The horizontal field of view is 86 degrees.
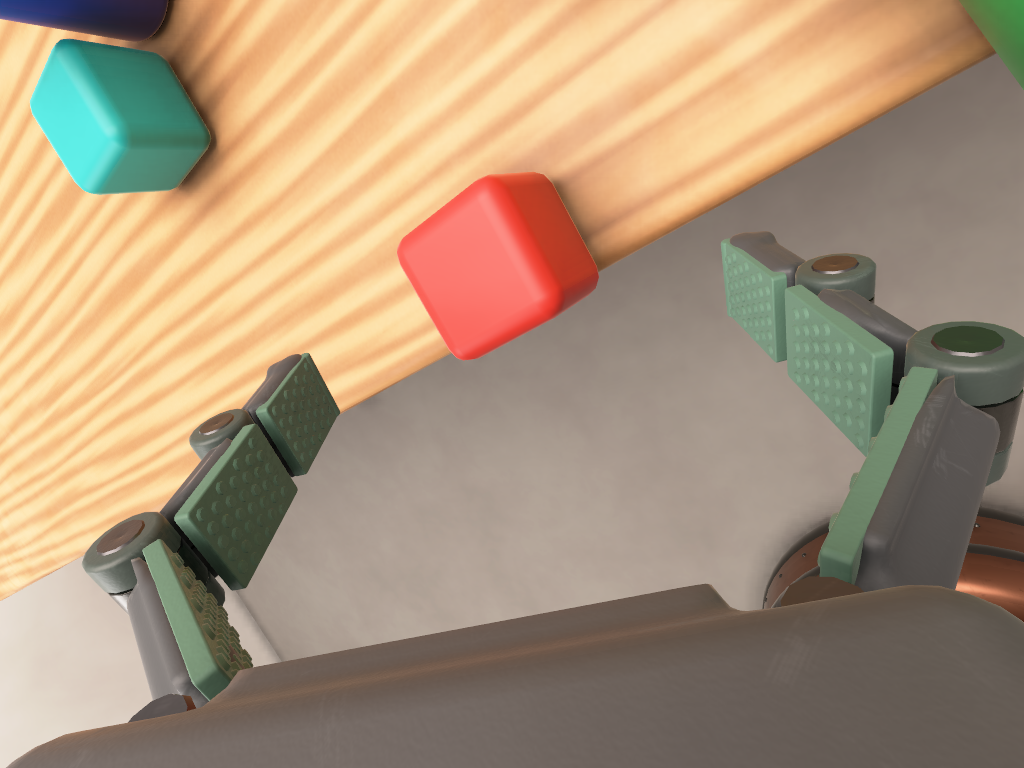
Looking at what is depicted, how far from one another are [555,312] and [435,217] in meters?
0.050

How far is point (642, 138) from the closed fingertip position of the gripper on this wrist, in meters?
0.084

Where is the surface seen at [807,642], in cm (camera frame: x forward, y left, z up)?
(4.0, -2.2, -1.9)

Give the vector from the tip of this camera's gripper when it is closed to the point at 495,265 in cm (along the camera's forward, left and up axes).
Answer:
(0.1, 0.6, 2.3)

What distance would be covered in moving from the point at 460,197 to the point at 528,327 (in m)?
0.046

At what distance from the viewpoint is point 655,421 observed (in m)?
1.002

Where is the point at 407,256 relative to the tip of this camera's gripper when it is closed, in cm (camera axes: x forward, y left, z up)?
(1.5, 3.6, 2.9)

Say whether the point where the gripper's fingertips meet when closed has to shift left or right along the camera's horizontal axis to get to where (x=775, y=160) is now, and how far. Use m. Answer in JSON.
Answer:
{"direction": "right", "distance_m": 0.082}

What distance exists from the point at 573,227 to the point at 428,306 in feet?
0.196

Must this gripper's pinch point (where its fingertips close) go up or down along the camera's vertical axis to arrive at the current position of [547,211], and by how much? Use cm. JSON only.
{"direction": "up", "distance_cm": 4.4}

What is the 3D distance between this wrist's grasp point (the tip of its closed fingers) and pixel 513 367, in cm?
92.7

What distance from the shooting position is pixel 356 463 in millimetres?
1408

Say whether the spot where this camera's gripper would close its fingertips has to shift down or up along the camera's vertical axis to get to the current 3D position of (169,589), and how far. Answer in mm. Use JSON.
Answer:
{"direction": "down", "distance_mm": 50}

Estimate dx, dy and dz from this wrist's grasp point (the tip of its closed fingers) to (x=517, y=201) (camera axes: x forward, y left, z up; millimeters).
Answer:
(-1, -1, 42)

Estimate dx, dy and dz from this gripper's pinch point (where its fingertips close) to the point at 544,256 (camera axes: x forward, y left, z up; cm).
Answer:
(0.1, -0.9, 2.6)

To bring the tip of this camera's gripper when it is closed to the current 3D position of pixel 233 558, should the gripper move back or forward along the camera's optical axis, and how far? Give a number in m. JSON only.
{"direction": "back", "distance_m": 0.048}

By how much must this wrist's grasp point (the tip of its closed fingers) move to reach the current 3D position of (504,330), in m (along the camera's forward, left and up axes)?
(0.009, 0.003, 0.003)

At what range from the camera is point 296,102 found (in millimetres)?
242

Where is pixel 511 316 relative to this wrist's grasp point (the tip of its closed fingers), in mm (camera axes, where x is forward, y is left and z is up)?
(6, 1, 7)

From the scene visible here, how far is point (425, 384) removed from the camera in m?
1.213
